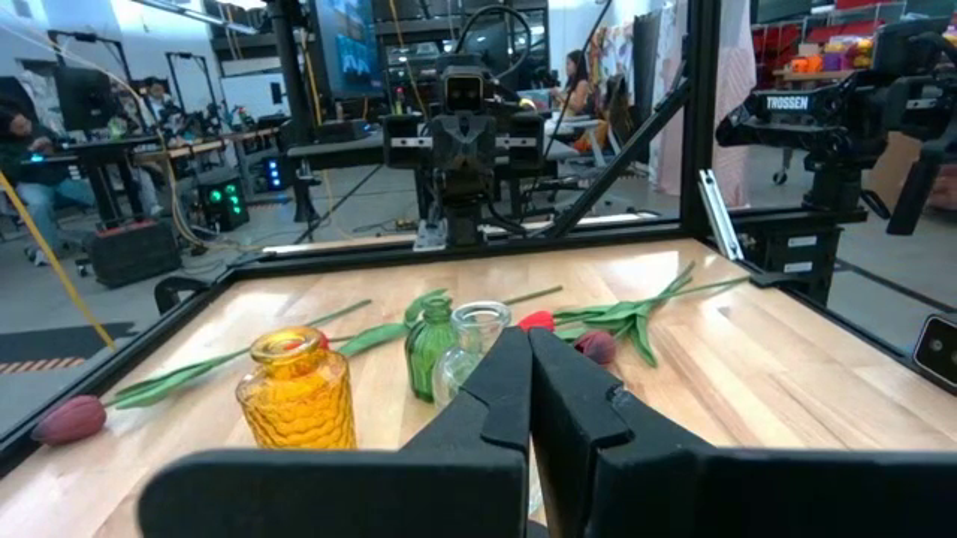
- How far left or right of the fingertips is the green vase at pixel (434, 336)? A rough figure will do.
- Around 5cm left.
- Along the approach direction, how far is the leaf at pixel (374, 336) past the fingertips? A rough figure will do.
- I'd say 36cm.
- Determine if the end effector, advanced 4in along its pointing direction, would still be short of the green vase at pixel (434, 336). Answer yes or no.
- yes
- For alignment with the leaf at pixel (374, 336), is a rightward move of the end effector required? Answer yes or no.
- no
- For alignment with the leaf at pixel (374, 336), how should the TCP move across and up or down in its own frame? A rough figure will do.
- Move the gripper 13cm left and 18cm down.
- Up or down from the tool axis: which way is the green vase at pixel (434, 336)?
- Move down.
